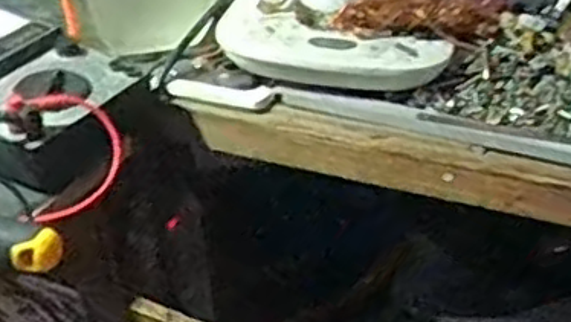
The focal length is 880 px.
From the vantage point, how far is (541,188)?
0.540 m

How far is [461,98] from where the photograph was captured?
0.590 m

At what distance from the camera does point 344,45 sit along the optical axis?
0.619 m

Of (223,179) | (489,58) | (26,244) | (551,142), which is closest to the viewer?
(26,244)

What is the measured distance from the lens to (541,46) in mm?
629

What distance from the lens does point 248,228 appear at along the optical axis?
89.1 cm

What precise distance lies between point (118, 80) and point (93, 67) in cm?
2.2

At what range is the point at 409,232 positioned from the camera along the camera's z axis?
0.838 meters

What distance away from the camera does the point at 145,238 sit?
912 millimetres

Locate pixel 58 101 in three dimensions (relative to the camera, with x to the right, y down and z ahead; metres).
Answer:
(-0.133, -0.035, 0.543)

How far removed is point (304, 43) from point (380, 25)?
0.190 feet

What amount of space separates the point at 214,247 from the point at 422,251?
0.213m

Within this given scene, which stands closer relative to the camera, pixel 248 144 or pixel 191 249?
pixel 248 144

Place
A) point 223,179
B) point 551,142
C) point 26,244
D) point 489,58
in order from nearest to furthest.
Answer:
point 26,244
point 551,142
point 489,58
point 223,179

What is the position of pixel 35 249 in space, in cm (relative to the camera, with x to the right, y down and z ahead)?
(-12.9, 4.6, 48.2)

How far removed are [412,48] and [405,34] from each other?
0.076ft

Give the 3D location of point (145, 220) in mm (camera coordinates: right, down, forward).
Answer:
(-137, 59, 902)

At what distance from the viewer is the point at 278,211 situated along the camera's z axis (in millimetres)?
869

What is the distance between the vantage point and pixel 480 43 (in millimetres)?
621

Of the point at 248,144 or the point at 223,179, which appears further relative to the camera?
the point at 223,179

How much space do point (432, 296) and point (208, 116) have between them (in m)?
0.364

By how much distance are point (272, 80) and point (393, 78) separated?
8.6 centimetres

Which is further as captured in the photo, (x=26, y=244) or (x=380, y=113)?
(x=380, y=113)
